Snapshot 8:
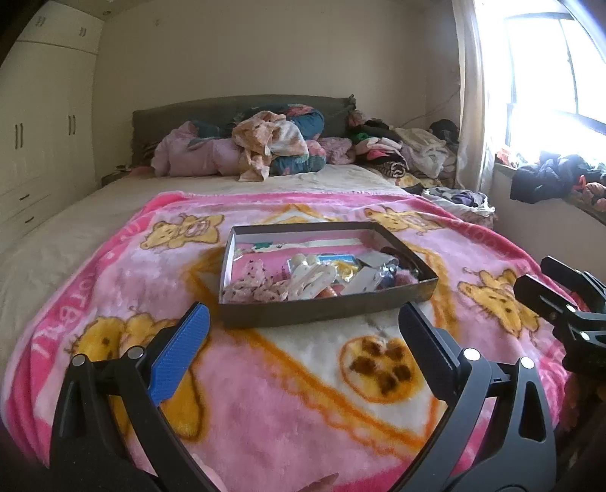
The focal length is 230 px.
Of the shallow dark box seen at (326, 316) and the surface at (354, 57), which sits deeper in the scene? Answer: The surface at (354, 57)
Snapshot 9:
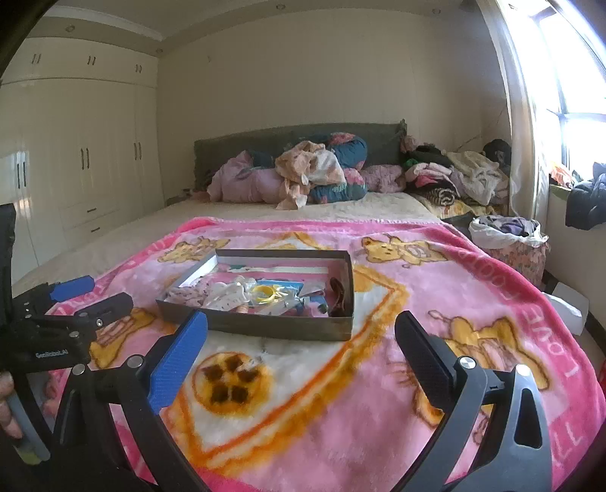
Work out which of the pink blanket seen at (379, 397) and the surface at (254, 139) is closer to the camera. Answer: The pink blanket seen at (379, 397)
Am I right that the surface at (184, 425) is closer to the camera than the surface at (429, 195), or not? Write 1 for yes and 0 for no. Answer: 1
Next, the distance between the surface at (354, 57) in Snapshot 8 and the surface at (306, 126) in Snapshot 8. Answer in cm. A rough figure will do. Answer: 140 centimetres
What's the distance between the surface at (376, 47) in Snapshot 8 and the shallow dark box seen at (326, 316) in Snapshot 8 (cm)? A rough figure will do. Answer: 275 centimetres
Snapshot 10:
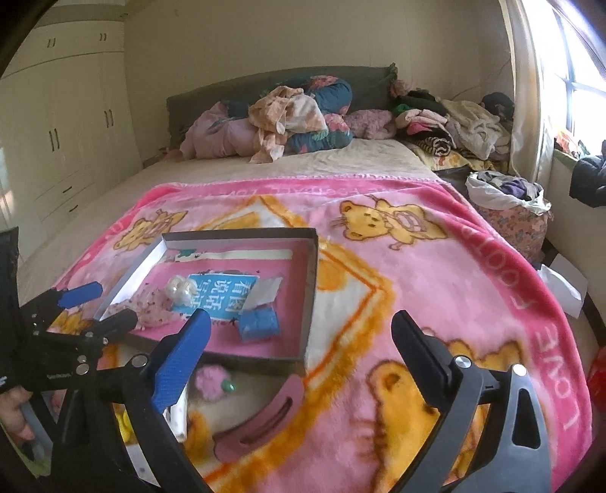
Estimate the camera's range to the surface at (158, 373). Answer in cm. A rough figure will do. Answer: 6 centimetres
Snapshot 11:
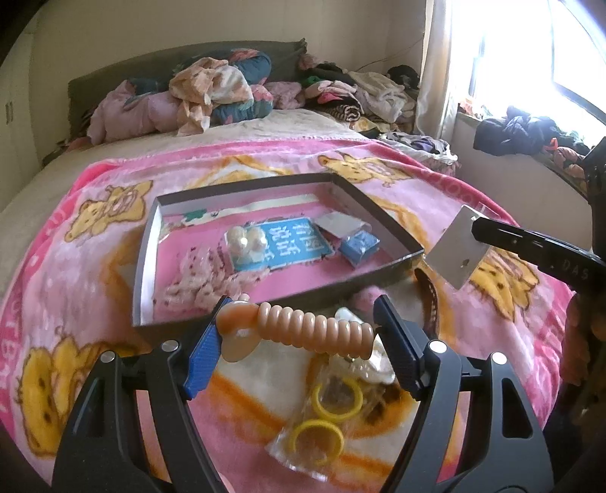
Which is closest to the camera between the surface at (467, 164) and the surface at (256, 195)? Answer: The surface at (256, 195)
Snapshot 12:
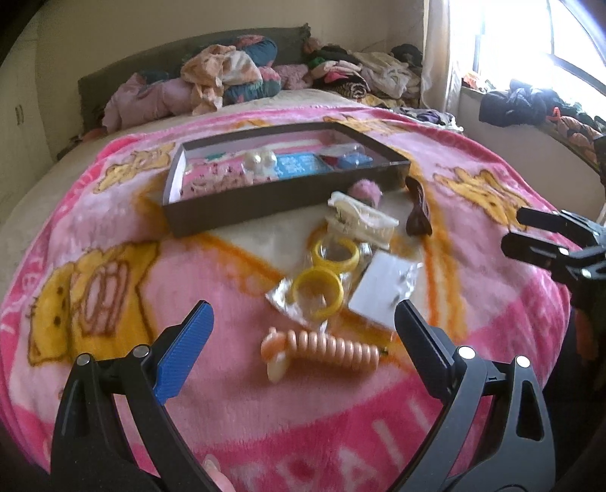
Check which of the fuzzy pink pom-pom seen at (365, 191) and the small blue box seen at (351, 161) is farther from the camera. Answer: The small blue box
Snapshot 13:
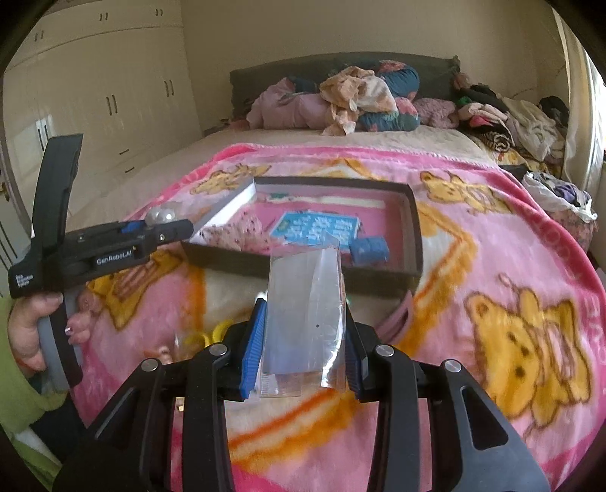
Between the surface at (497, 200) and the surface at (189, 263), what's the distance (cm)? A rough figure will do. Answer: 61 centimetres
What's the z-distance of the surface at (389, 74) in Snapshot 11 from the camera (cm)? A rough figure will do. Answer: 158 centimetres
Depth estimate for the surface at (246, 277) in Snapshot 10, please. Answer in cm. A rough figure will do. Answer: 33 centimetres
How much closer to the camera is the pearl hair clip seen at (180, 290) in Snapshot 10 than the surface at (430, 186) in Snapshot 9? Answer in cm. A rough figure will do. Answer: 113 centimetres
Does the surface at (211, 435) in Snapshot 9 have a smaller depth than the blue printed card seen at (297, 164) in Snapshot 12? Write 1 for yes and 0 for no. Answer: 1
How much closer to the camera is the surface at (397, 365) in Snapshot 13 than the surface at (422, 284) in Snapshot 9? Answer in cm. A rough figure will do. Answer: 32 centimetres
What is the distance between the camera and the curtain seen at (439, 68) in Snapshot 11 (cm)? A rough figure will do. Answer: 116 centimetres
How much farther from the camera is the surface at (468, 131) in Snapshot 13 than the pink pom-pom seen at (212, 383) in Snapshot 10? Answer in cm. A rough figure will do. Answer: 93 centimetres
